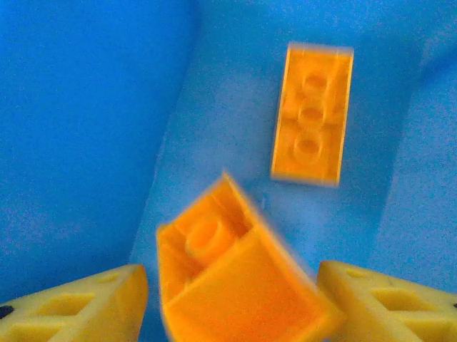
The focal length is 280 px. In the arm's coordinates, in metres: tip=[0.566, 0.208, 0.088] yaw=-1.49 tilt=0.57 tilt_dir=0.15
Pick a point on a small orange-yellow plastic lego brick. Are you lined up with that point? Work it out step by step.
Small orange-yellow plastic lego brick: pixel (316, 82)
Where the gripper would land: (232, 276)
Gap right in the picture ≈ 0.041 m
Gap up in the picture ≈ 0.082 m
Picture right, in the arm's axes = (cos(yaw), sin(yaw)) = (cos(-1.49), sin(-1.49)) = (0.081, -0.997)
Picture up, in the arm's axes = (-sin(yaw), cos(yaw)) = (0.997, 0.081)
Move = gap right × picture right + gap up × picture up = 0.041 × (0.081, -0.997) + 0.082 × (0.997, 0.081) = (0.085, -0.034) m
Target = tip + move = (0.566, 0.208) + (0.085, -0.034) = (0.651, 0.174) m
Length of the move = √(0.085² + (-0.034)²) = 0.092 m
Lined up (within 0.02 m)? 0.092 ≥ 0.02, so no
